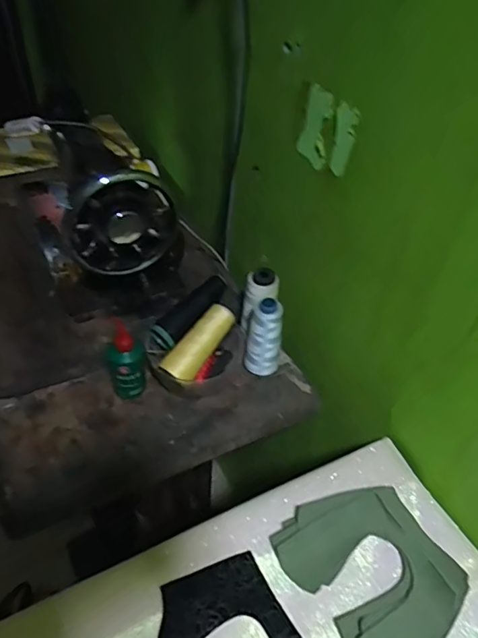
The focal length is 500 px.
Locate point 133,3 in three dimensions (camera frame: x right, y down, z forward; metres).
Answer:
(-0.196, -0.585, 0.935)

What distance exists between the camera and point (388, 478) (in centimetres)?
55.0

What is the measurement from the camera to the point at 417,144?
0.456 metres

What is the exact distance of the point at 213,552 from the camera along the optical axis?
49.0cm

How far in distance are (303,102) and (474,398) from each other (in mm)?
362

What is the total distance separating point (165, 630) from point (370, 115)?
0.516 m

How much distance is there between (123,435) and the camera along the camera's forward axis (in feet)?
1.965

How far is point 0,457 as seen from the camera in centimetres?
56.0

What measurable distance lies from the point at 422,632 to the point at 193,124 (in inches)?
41.94

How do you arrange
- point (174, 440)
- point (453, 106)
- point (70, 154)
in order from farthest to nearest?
point (70, 154)
point (174, 440)
point (453, 106)

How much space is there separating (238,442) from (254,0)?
492 mm

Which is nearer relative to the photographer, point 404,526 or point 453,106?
point 453,106

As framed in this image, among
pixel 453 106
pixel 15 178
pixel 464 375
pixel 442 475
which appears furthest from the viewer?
pixel 15 178

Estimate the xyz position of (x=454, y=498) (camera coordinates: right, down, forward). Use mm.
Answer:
(223, 186, 523)

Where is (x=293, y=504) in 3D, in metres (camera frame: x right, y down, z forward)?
(0.057, 0.194, 0.527)

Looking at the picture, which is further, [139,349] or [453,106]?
[139,349]

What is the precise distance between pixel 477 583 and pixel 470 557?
0.082ft

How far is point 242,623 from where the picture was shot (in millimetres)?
456

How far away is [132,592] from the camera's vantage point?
1.519 feet

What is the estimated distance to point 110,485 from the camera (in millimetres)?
563

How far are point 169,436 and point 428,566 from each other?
306mm

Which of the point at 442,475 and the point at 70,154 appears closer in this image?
the point at 442,475

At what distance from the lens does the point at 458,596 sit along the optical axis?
47.0 cm
